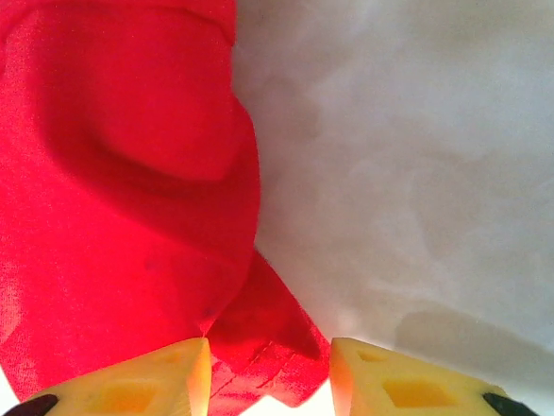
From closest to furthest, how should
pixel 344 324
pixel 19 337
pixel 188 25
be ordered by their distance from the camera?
1. pixel 188 25
2. pixel 344 324
3. pixel 19 337

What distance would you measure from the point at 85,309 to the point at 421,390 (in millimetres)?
91

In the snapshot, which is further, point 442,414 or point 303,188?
point 303,188

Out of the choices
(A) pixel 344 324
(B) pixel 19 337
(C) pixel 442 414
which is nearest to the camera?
(C) pixel 442 414

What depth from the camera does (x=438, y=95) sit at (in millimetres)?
76

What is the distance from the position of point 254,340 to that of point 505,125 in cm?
7.6

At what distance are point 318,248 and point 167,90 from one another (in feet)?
0.17

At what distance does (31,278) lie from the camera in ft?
0.37

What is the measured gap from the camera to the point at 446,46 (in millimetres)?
73

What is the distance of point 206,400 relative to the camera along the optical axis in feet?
0.28

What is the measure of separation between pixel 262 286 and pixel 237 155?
0.04 meters

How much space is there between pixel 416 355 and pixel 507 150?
55mm

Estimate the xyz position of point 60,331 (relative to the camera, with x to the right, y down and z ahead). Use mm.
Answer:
(-68, 39, 114)

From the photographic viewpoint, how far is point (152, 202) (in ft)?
0.29

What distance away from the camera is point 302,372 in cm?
9.9

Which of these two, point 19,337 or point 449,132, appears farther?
point 19,337

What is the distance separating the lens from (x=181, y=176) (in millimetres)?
89

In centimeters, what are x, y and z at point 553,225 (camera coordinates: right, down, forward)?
(5.7, 0.4, 7.6)

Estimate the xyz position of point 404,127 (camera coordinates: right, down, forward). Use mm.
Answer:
(27, -17, 80)

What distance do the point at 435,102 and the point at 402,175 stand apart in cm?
1.6

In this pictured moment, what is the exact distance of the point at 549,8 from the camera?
66 millimetres

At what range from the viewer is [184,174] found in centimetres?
8.9
